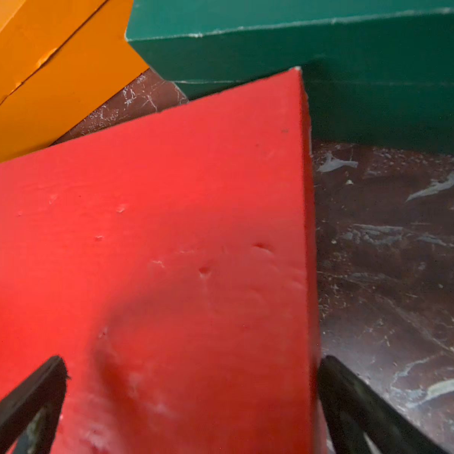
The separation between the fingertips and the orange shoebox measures 30 centimetres.
